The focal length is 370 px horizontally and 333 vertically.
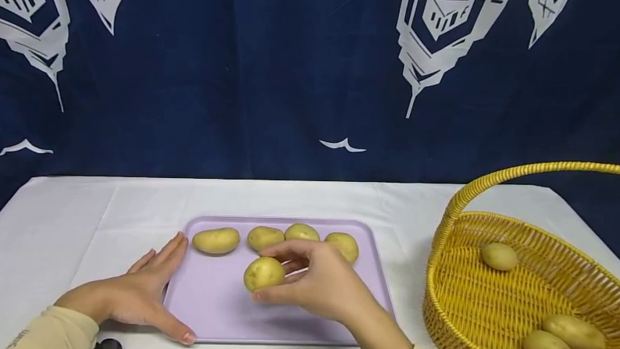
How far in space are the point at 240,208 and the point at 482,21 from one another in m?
0.47

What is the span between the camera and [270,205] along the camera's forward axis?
658 millimetres

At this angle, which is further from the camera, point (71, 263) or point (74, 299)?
point (71, 263)

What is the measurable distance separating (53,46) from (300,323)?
1.779ft

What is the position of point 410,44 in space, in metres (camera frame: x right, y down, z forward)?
(0.141, -0.204, 0.529)

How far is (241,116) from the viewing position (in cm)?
58.7

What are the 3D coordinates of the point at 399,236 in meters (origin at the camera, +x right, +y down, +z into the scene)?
(0.145, 0.111, 0.625)

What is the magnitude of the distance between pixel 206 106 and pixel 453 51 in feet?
1.22

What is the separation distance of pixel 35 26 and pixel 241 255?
0.46 metres

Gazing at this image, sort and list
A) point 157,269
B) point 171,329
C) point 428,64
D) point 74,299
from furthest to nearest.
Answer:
point 428,64, point 157,269, point 171,329, point 74,299

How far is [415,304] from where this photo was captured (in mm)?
534

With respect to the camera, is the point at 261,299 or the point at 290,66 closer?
the point at 261,299

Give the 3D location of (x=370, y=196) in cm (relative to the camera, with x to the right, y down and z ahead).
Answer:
(11.0, 4.5, 70.4)

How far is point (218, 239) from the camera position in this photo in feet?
1.76

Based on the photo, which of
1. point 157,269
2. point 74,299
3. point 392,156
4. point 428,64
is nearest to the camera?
point 74,299

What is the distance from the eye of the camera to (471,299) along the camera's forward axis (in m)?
0.54

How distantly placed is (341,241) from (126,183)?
40.5cm

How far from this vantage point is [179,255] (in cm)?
52.3

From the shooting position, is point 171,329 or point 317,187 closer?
point 171,329

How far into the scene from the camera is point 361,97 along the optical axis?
1.966 ft

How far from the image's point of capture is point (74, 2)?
440 mm

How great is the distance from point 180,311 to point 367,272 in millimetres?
265

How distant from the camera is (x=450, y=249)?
60.0 centimetres
